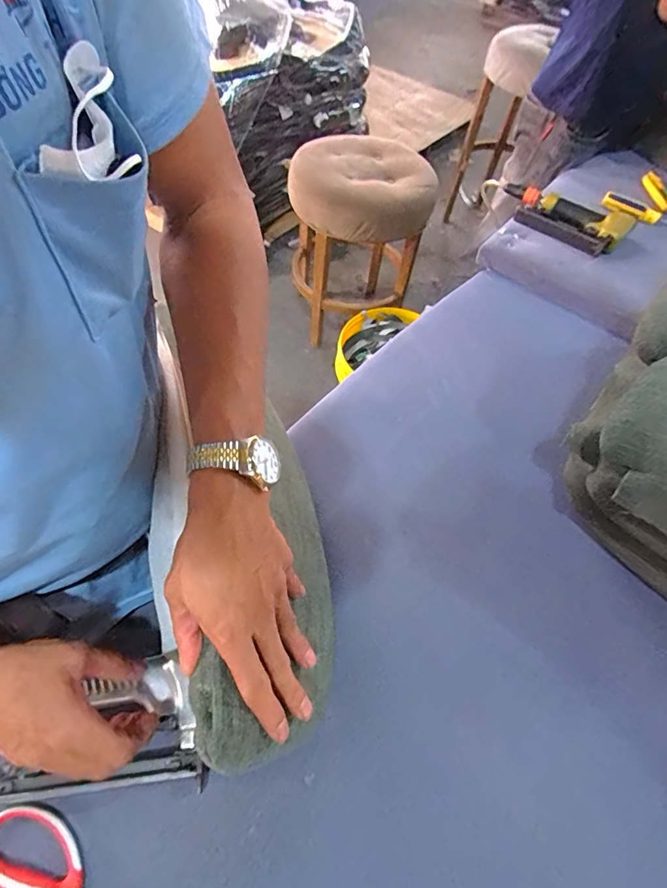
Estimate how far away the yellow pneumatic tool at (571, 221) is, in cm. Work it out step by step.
Opposite edges: (506, 192), (635, 226)
True size across the line of sight: about 26.8 cm
Size in pixels = sqrt((635 - 506)^2 + (226 - 192)^2) = 133 px
Focal length: about 450 px
Depth = focal length * true size / size in pixels = 450 * 26.8 / 133 = 90.7 cm
